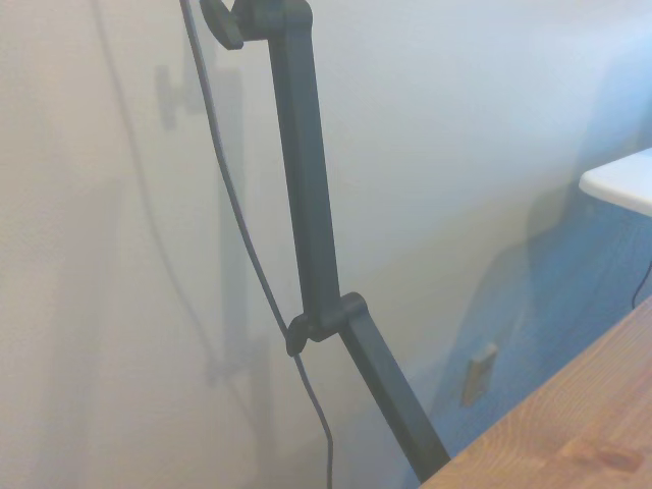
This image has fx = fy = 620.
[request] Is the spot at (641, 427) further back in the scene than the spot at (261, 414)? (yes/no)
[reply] No
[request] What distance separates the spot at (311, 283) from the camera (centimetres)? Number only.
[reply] 47.0
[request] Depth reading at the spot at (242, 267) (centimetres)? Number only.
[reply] 63.0
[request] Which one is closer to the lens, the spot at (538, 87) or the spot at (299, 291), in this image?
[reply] spot at (299, 291)
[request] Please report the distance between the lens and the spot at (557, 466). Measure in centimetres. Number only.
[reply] 41.7
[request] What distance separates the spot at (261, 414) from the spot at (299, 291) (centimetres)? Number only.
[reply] 16.1
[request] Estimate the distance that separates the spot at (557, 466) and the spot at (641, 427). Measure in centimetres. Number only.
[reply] 8.8
